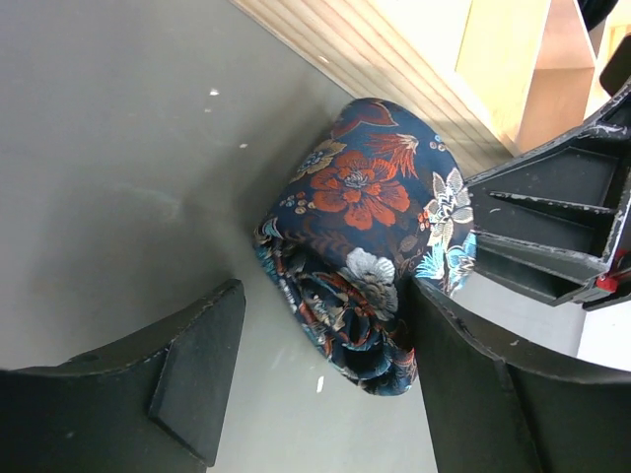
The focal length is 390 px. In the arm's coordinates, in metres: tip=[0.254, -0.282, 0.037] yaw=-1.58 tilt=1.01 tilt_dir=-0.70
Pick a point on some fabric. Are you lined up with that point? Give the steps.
Fabric: pixel (373, 214)
Going straight down, the gripper lands at: (322, 286)
Error right in the image ≈ -0.003 m
Error up in the image ≈ 0.030 m
Image right, in the arm's axes = (cos(yaw), sin(yaw)) = (cos(-1.58), sin(-1.58)) = (-0.009, -1.000)
Image up, in the arm's axes = (-sin(yaw), cos(yaw)) = (1.000, -0.009)
Move = error right × image right + error up × image up = -0.003 × (-0.009, -1.000) + 0.030 × (1.000, -0.009) = (0.030, 0.003) m
Target = tip + move = (0.254, -0.282) + (0.030, 0.003) = (0.284, -0.279) m
Distance to move = √(0.030² + 0.003²) = 0.030 m
Lined up (within 0.02 m)? 0.030 ≥ 0.02, so no
